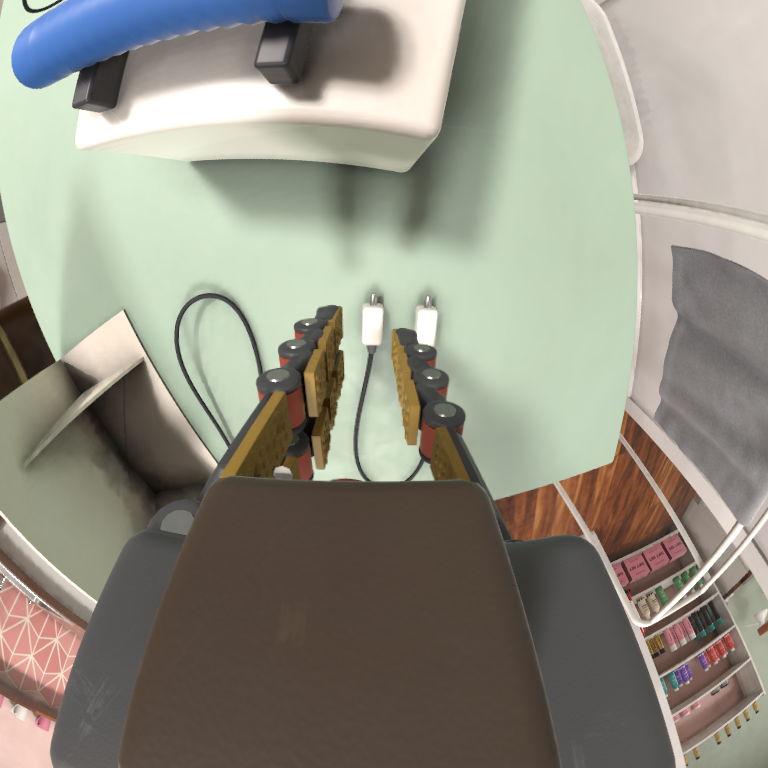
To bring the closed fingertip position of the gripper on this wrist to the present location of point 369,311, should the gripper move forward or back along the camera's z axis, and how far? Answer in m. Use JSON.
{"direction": "forward", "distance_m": 0.065}

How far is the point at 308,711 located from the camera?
14mm

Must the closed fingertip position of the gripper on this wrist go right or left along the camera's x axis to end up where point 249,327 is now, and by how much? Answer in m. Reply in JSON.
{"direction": "left", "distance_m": 0.099}

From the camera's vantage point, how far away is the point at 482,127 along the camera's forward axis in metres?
0.180

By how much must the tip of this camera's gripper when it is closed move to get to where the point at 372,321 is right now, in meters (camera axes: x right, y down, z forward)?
(0.000, -0.032, 0.069)

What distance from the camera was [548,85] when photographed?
157 mm

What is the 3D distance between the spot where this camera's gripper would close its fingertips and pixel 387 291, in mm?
93

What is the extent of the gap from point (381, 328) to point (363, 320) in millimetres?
14

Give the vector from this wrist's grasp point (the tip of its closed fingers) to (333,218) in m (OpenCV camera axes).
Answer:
(-0.027, -0.104, 0.045)

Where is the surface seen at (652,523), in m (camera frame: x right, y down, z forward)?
(2.169, 1.127, 1.901)

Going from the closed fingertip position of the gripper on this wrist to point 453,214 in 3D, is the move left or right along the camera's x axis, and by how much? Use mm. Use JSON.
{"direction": "right", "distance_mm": 58}

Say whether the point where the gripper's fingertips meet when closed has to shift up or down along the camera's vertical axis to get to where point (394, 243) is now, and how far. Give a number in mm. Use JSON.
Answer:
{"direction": "up", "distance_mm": 88}

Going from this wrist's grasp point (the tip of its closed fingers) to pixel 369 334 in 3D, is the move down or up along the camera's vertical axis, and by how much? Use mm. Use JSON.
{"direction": "up", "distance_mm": 23}

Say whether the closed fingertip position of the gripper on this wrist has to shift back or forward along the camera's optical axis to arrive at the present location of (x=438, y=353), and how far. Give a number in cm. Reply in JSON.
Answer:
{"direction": "forward", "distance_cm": 9.9}

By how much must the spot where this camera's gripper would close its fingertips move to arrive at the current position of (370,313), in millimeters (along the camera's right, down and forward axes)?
(-1, -37, 66)

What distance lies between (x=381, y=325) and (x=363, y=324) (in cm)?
1.3

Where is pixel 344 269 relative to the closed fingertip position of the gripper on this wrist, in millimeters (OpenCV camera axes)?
(-20, -71, 64)

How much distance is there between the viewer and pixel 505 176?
7.79 inches

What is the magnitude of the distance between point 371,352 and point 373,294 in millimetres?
45

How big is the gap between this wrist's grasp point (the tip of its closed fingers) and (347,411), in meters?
0.132
